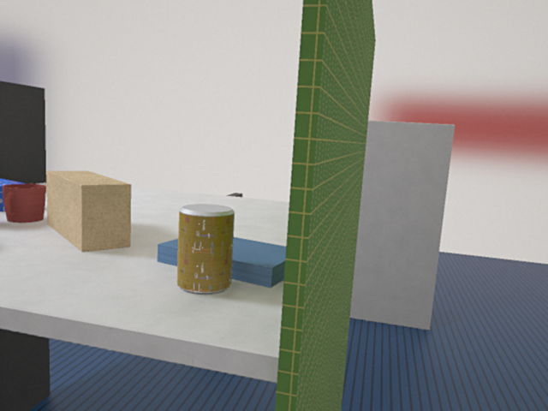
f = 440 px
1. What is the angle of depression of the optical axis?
9°
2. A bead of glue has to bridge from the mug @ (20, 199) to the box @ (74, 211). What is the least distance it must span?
3.2 centimeters
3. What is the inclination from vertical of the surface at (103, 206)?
0°
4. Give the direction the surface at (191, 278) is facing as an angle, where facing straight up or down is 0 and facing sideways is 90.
90°
